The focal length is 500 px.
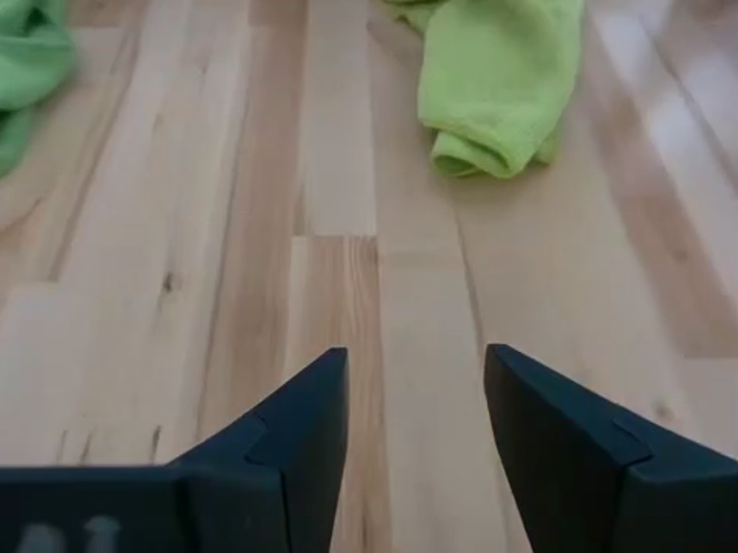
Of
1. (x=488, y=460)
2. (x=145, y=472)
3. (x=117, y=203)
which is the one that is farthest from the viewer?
(x=117, y=203)

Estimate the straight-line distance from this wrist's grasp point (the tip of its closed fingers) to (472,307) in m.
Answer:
0.14

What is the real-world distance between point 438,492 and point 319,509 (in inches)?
5.25

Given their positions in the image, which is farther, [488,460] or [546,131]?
[546,131]

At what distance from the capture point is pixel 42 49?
0.968 ft

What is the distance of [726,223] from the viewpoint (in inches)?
10.89

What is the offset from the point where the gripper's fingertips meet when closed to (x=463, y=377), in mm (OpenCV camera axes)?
(32, 24, 110)

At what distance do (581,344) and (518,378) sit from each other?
16.2 centimetres

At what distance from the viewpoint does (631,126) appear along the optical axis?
31.9cm

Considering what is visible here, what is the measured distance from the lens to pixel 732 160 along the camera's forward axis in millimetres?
306

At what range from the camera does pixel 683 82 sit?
0.35 meters

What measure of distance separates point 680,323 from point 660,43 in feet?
0.82

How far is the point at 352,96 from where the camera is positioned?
32.4 centimetres

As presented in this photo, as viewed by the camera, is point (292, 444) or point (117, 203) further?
point (117, 203)

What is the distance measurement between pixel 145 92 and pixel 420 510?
29.2 cm

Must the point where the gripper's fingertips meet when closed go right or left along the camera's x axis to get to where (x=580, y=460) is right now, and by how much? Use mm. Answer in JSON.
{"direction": "right", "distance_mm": 19}

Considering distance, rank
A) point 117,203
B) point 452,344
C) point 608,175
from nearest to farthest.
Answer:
point 452,344 < point 117,203 < point 608,175

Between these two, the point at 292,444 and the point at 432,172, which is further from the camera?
the point at 432,172

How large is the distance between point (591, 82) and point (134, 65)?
31.1 centimetres

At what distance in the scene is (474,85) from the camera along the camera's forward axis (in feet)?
0.95

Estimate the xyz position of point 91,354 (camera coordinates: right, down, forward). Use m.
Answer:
(-0.122, 0.034, 0.218)

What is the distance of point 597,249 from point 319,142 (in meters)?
0.17

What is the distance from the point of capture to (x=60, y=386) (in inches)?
8.21

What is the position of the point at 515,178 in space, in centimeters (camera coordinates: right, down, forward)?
(8.5, -5.6, 28.8)

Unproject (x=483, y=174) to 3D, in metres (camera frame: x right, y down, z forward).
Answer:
(0.066, -0.059, 0.289)

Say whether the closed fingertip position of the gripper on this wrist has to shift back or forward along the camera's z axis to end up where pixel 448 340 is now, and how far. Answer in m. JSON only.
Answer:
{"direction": "forward", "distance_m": 0.120}

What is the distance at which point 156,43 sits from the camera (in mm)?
346
